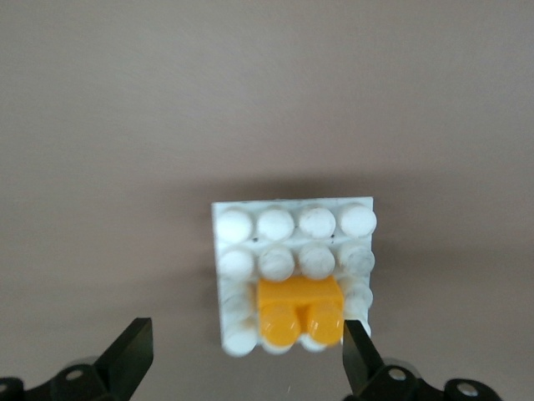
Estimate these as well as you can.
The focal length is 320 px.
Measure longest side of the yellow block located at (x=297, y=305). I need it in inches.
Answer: approximately 2.1 inches
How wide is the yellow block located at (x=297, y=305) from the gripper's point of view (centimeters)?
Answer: approximately 3.5 centimeters
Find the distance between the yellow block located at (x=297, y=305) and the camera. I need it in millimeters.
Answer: approximately 205 millimeters
